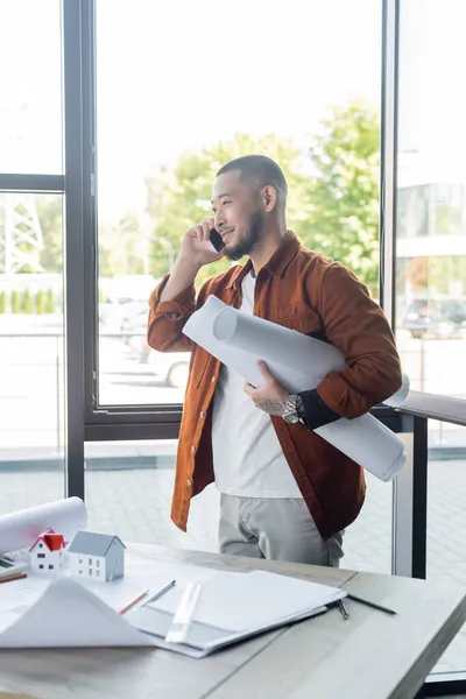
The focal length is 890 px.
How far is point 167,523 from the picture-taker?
2.90 meters

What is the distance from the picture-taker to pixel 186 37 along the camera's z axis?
2816mm

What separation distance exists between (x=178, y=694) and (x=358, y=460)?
0.99 meters

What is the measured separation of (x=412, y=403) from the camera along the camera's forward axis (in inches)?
112

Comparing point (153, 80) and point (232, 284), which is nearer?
point (232, 284)

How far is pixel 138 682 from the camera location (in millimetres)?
1132

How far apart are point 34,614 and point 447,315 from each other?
1964mm

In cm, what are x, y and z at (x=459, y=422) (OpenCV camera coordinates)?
(65, 21, 256)

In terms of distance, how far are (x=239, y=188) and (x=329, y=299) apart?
0.36 metres

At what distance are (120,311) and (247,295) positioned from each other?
70cm

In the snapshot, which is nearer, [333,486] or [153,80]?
[333,486]

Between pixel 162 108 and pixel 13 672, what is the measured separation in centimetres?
203

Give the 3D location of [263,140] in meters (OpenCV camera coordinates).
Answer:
(0.10, -0.68, 2.89)

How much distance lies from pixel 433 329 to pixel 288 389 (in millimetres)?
1117

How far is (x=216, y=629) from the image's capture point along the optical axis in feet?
4.23

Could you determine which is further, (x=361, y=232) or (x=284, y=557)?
(x=361, y=232)

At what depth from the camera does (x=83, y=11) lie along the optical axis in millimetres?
2672

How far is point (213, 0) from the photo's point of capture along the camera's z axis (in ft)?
9.27

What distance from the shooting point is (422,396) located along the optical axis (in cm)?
280

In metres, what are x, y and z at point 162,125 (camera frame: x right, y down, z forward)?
(-0.22, -0.71, 2.81)

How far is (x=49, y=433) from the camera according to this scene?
9.08 ft
